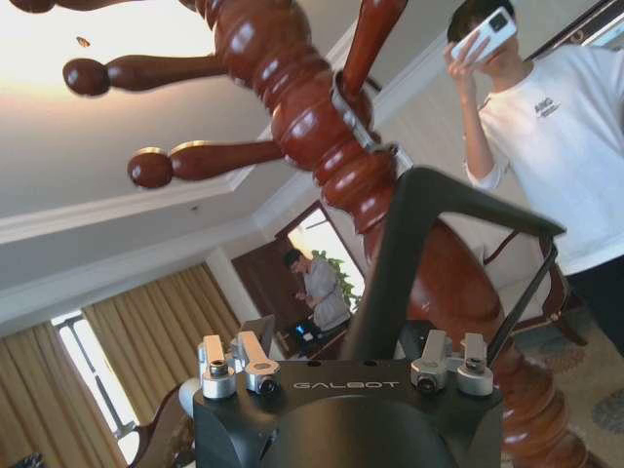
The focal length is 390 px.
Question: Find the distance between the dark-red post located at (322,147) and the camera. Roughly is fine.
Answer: 0.3 m

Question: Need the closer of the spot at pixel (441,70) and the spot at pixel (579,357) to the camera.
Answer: The spot at pixel (579,357)

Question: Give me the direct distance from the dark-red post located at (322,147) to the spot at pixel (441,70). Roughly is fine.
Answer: 3.4 m

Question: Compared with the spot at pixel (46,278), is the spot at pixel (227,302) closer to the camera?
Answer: No

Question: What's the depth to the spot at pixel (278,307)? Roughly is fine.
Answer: 4.5 m

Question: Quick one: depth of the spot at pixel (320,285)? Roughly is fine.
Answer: 3.5 m

